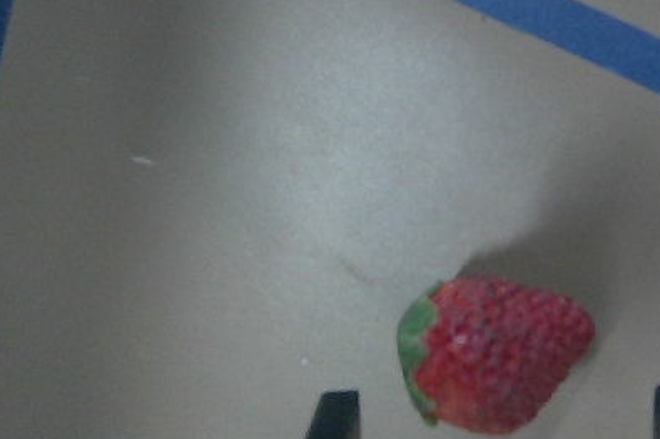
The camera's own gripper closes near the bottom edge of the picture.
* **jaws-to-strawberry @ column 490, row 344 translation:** 0.4 cm left; 2.2 cm up; 1.1 cm back.
